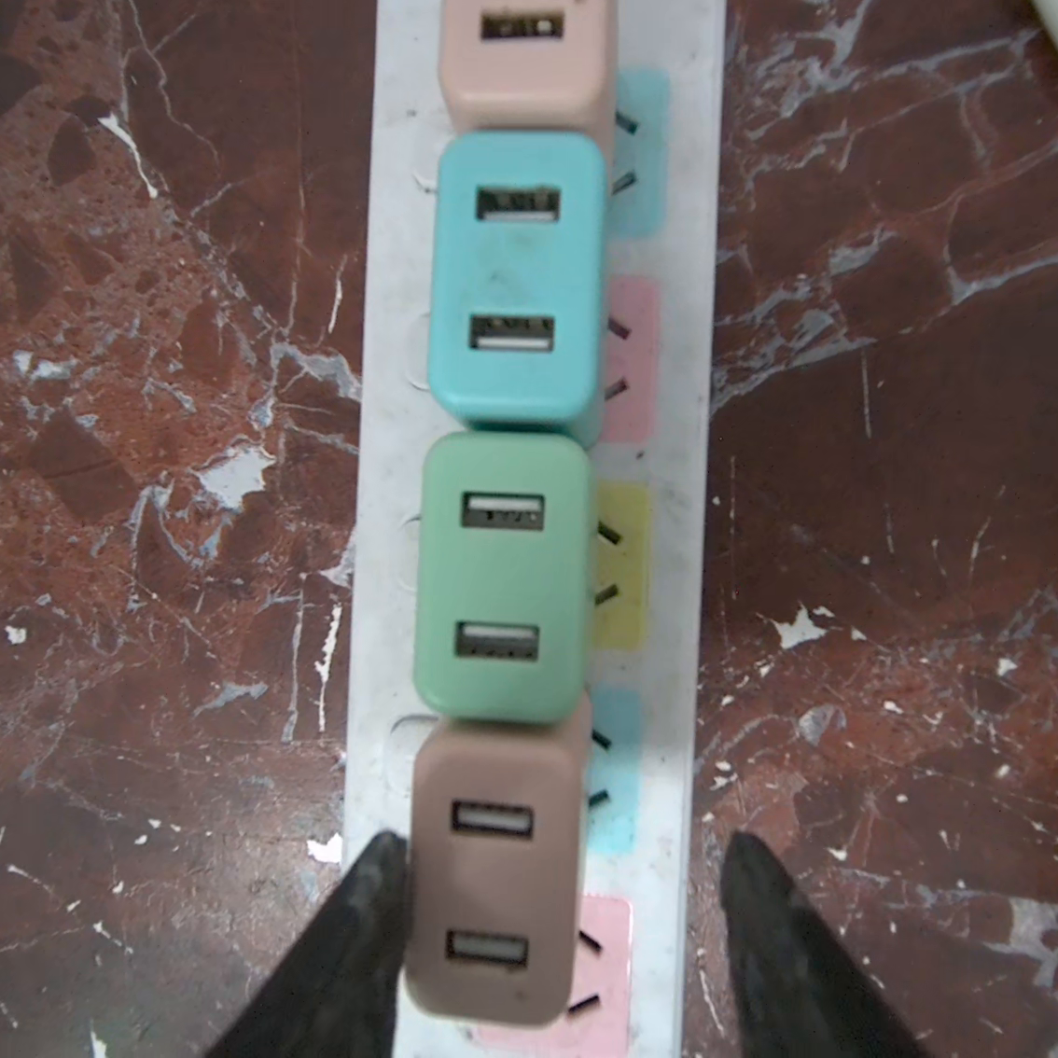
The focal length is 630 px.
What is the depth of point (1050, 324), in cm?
16.0
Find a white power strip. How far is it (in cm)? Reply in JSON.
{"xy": [387, 345], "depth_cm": 14.2}
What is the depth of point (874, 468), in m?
0.163
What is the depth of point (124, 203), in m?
0.179
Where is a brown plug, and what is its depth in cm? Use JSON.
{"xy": [492, 870], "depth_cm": 9.4}
